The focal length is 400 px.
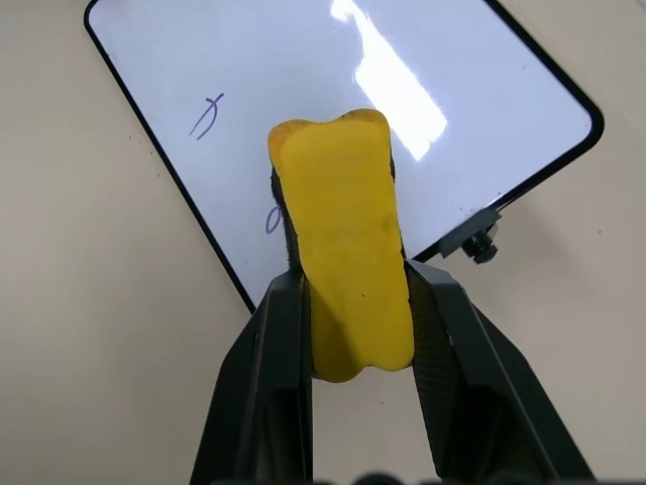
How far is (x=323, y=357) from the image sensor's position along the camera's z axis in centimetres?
8.8

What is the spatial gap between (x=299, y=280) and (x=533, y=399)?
0.048 metres

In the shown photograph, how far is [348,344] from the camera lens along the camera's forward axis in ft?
0.287

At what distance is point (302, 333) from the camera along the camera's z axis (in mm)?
72

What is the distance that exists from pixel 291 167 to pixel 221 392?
50 millimetres

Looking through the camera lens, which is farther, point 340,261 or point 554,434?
point 340,261

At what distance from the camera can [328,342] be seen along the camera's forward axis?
0.088 meters

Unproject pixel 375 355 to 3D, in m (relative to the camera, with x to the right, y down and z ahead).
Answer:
(0.013, 0.025, 0.087)

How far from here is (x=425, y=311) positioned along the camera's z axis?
8.1 centimetres

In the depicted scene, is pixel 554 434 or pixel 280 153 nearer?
pixel 554 434

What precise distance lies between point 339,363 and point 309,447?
2.2 centimetres

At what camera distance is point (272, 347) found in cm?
6.7

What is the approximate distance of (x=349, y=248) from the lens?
86 millimetres

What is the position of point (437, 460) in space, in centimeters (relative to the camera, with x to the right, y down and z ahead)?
(2.3, 4.1, 7.5)

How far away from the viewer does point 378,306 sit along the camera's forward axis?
0.283 ft

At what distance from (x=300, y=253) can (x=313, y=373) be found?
27 millimetres

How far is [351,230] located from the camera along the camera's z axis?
0.086 meters

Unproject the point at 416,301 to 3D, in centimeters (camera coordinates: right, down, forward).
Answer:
(2.2, 1.3, 8.7)

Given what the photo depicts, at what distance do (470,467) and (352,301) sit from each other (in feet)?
0.122
